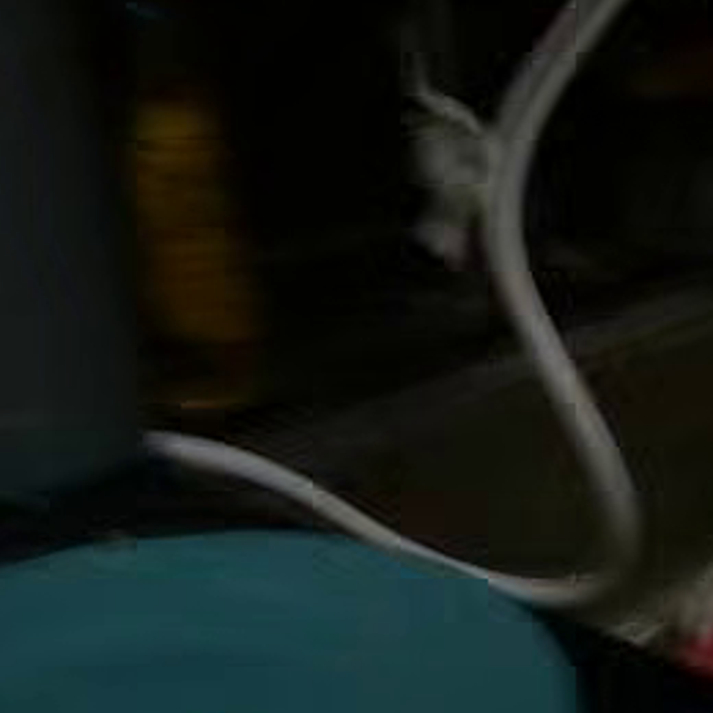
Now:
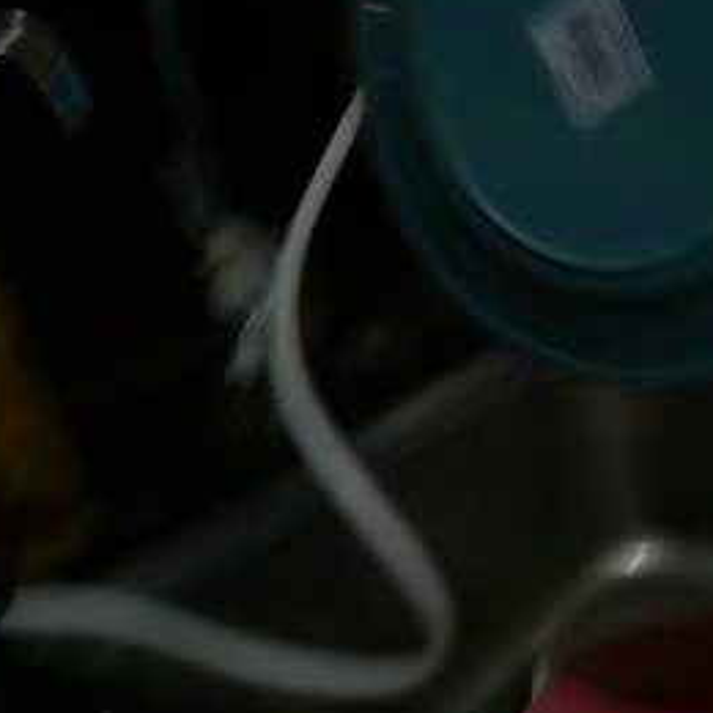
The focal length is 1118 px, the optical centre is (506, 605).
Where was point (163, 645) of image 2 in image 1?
[307, 505]
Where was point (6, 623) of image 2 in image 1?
[156, 448]
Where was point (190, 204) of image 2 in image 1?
[416, 68]
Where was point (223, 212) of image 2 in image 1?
[448, 82]
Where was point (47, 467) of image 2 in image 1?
[225, 304]
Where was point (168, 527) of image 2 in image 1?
[334, 391]
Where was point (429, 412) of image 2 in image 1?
[621, 331]
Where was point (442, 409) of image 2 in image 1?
[636, 331]
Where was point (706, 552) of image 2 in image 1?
out of view
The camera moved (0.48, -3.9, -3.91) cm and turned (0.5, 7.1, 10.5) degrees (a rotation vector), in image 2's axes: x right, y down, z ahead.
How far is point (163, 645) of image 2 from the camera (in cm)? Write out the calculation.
Same point in image 1: (307, 505)
Lens distortion: small
Corrected for the turn = (307, 505) rotated by (-0.5, -7.1, -10.5) degrees = (146, 564)
Parallax in y = 564 - 645 = -81 px
Pixels from centre = 564 - 605 = -41 px
Depth = (focal length × move down - pixels from centre × move ahead) / parallax = (1118 × (-3.9) - (-41) × (-3.91)) / (-81) = (-4360.2 - 160.31) / (-81) = -4520.51 / (-81) = 55.8 cm
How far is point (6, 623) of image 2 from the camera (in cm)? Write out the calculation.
Same point in image 1: (156, 448)
Lens distortion: small
Corrected for the turn = (156, 448) rotated by (-0.5, -7.1, -10.5) degrees = (-25, 533)
Parallax in y = 533 - 623 = -90 px
Pixels from centre = 533 - 605 = -72 px
Depth = (focal length × move down - pixels from centre × move ahead) / parallax = (1118 × (-3.9) - (-72) × (-3.91)) / (-90) = (-4360.2 - 281.52) / (-90) = -4641.72 / (-90) = 51.6 cm
